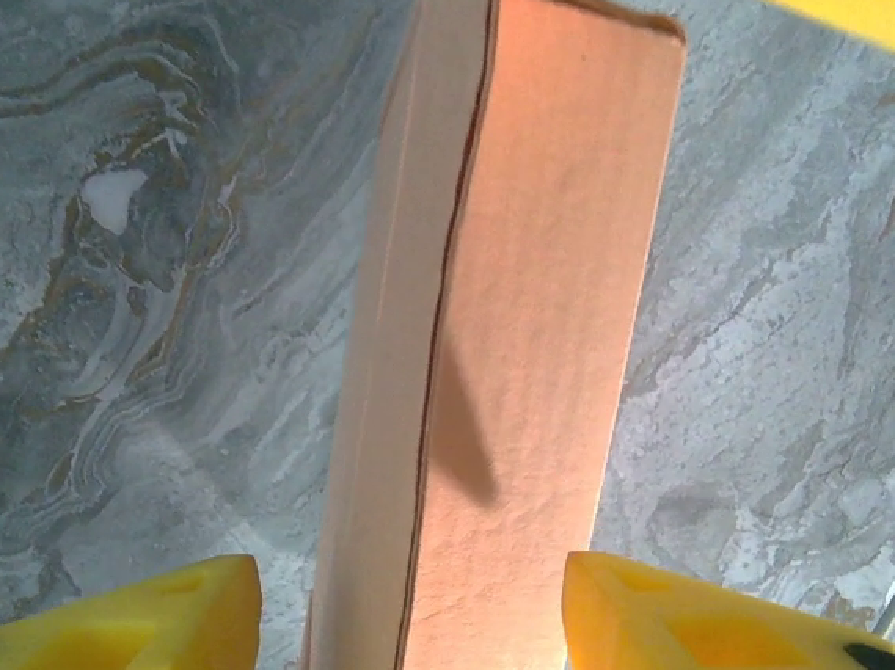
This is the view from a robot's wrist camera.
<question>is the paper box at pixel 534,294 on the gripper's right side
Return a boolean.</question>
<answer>true</answer>
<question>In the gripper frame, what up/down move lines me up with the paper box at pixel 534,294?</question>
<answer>up 4.0 cm</answer>
